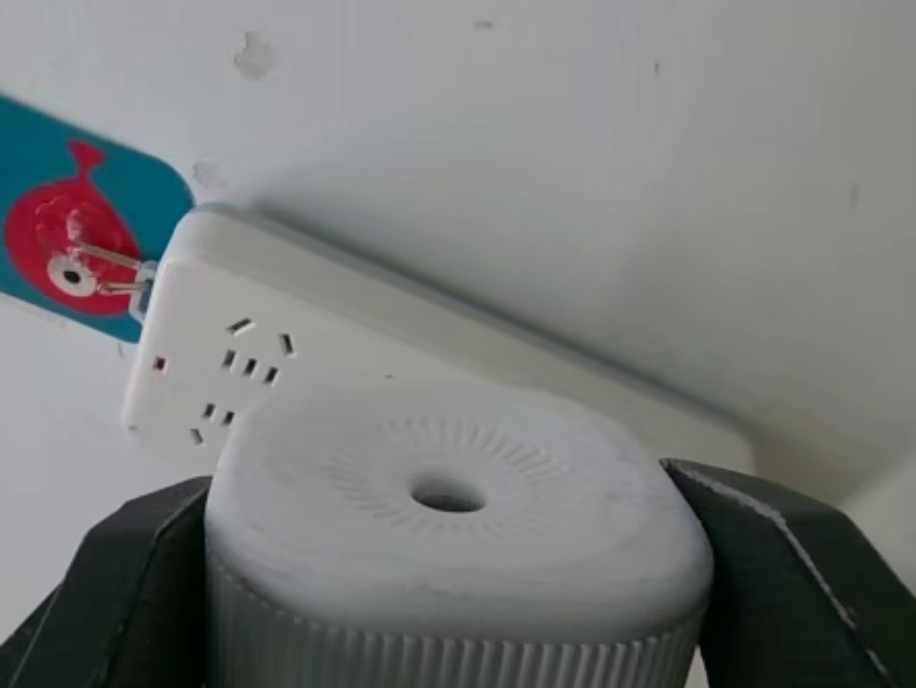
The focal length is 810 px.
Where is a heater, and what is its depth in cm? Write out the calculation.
Location: (446, 539)
Endpoints: (208, 644), (695, 644)
Apparent size = 695 - 208 = 487 px
Actual size ≈ 4.9 cm
Distance from the camera = focal length × actual size / apparent size = 810 × 4.9 / 487 = 8.1 cm
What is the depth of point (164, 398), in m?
0.242
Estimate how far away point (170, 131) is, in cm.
21.5
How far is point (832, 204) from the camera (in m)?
0.194
